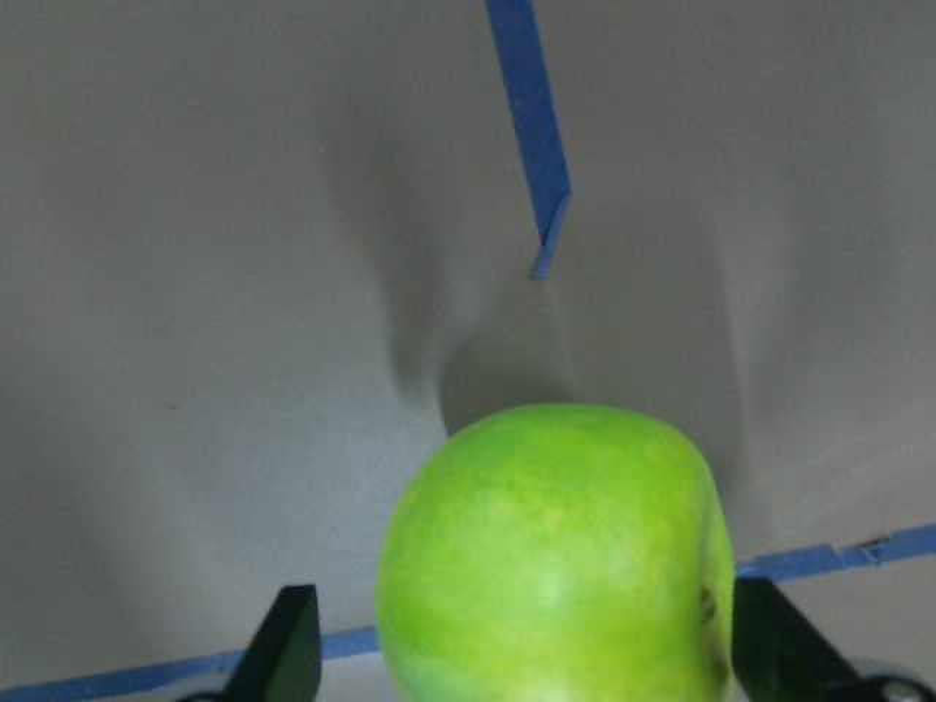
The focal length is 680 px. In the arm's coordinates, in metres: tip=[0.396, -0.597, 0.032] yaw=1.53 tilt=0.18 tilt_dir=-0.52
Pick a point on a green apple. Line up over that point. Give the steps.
Green apple: pixel (557, 569)
Going straight down, the gripper lands at: (522, 520)
Error right in the image ≈ 0.008 m
Error up in the image ≈ 0.028 m (as if seen from straight overhead; perspective puts the point's pixel below the landing spot)
Image right, in the arm's axes = (cos(yaw), sin(yaw)) = (cos(1.53), sin(1.53)) = (0.041, 0.999)
Image up, in the arm's axes = (-sin(yaw), cos(yaw)) = (-0.999, 0.041)
Move = error right * image right + error up * image up = 0.008 * (0.041, 0.999) + 0.028 * (-0.999, 0.041) = (-0.028, 0.009) m
New position = tip + move = (0.396, -0.597) + (-0.028, 0.009) = (0.368, -0.588) m
Distance to move = sqrt((-0.028)^2 + 0.009^2) = 0.029 m
Lined up to begin with (within 0.02 m)? 0.029 >= 0.02, so no
